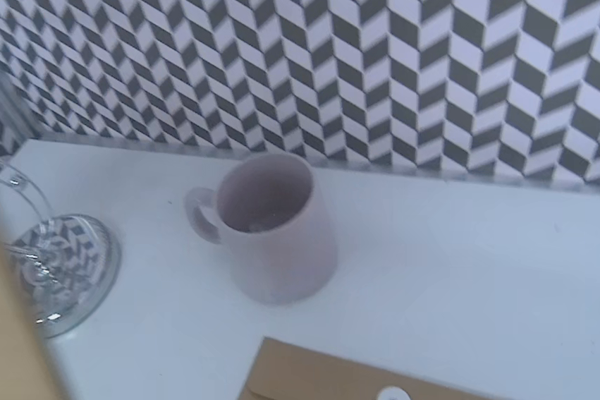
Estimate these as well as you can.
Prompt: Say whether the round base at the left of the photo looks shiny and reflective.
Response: Yes, it looks shiny and reflective.

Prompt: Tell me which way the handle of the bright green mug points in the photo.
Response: The mug is pale pink; its handle points left.

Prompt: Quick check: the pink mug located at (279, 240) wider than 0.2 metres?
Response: No.

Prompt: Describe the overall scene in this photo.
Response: A mug stands on a white surface in front of a wall or panel with a grey and white geometric pattern. A shiny object with a round base is at the left, and a brown, cardboard-like item with a white round piece is at the bottom. The picture is slightly hazy.

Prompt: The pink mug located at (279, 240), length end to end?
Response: Approximately 0.13 metres.

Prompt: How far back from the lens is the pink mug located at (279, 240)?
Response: Approximately 0.37 metres.

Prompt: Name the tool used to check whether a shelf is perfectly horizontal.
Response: A spirit level.

